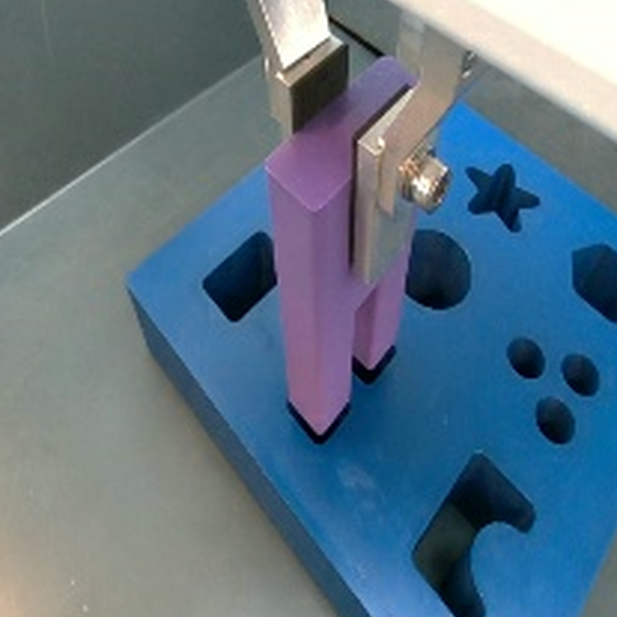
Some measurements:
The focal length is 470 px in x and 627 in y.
Q1. I need to know which of the spot at (x=442, y=400) and the spot at (x=192, y=70) is farther from the camera.
A1. The spot at (x=192, y=70).

Q2. depth from camera for the spot at (x=493, y=508)
A2. It's roughly 21.8 cm from the lens.

Q3. what depth is the spot at (x=579, y=198) at
A3. 28.1 cm or so.

Q4. How far from the camera would you say the spot at (x=302, y=549) is?
A4. It's roughly 21.3 cm from the lens.

Q5. If I'm looking through this camera, how far away is the spot at (x=442, y=579)?
A5. Somewhere near 22.6 cm.

